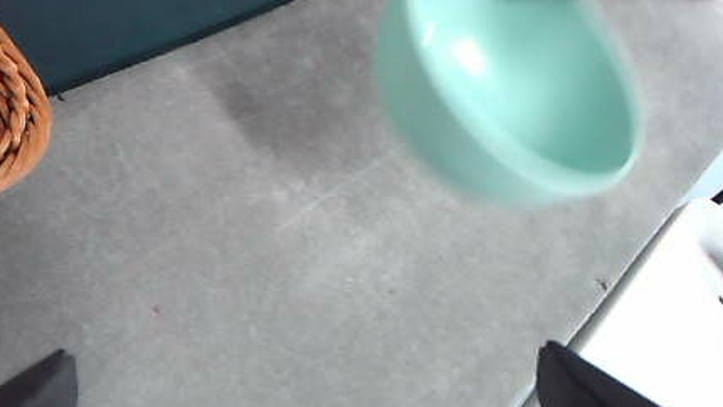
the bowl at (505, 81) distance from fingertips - 27.1 cm.
